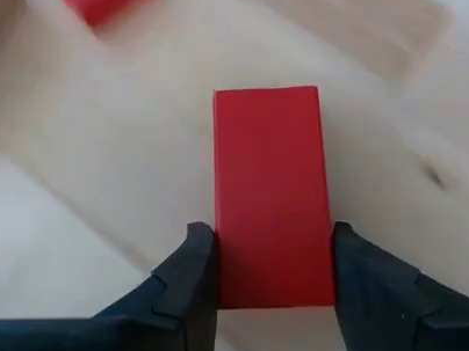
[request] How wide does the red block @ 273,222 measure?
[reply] About 2.8 centimetres across.
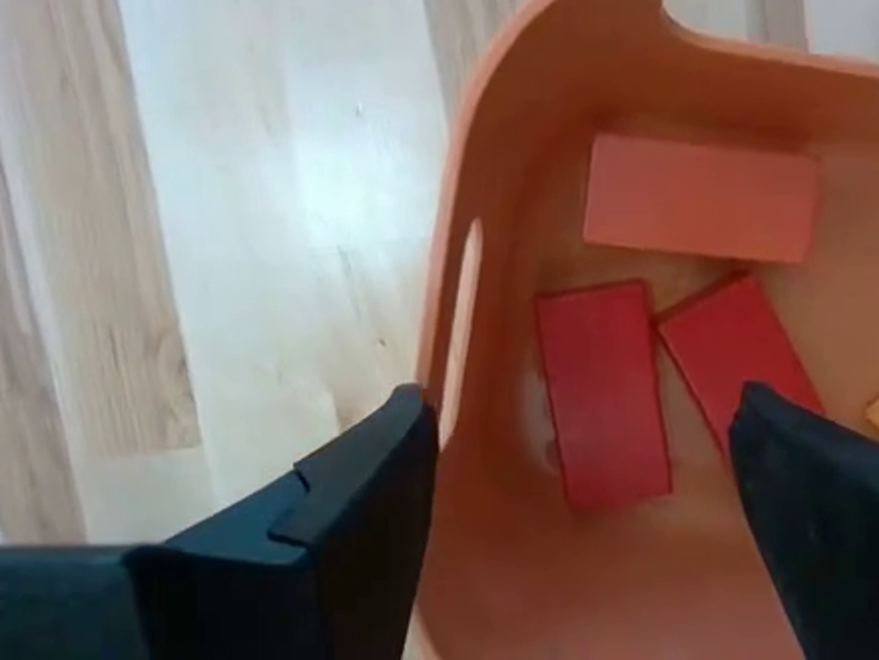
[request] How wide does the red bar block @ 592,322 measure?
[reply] About 3.1 centimetres across.
